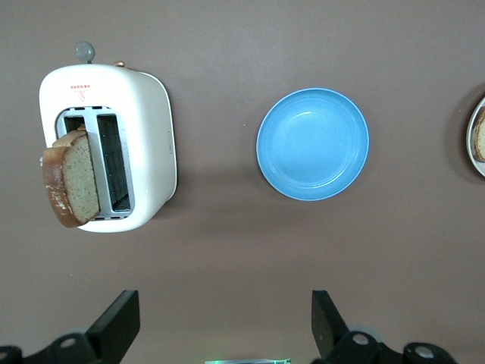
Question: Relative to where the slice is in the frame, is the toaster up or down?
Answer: up

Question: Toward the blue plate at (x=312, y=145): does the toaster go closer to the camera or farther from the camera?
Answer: farther

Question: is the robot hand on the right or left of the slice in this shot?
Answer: right

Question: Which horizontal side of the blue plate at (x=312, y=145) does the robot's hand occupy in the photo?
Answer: left

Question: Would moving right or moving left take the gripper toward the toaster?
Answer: left

